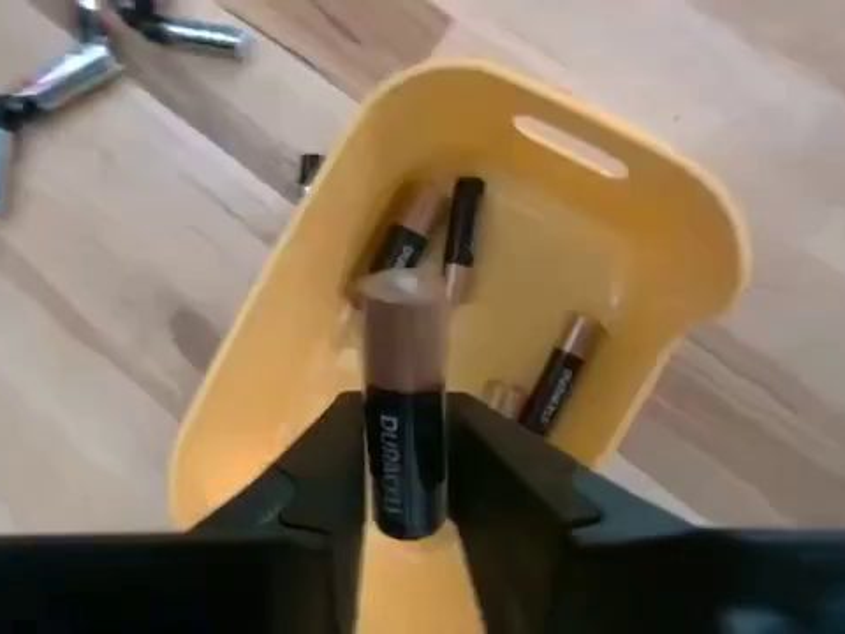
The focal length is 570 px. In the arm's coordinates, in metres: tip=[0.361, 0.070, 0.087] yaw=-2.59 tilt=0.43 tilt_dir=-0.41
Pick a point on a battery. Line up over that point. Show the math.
Battery: pixel (404, 409)
Where the gripper would land: (413, 415)
Gap right in the image ≈ 0.003 m
Gap up in the image ≈ 0.005 m
Image right, in the arm's axes = (cos(yaw), sin(yaw)) = (cos(-2.59), sin(-2.59)) = (-0.852, -0.524)
Image up, in the arm's axes = (-sin(yaw), cos(yaw)) = (0.524, -0.852)
Move = gap right × image right + gap up × image up = 0.003 × (-0.852, -0.524) + 0.005 × (0.524, -0.852) = (0.000, -0.006) m
Goal = tip + move = (0.361, 0.070) + (0.000, -0.006) = (0.361, 0.064) m
Distance to move = √(0.000² + (-0.006)²) = 0.006 m
Lined up before moving (within 0.02 m)? 0.006 < 0.02, so yes
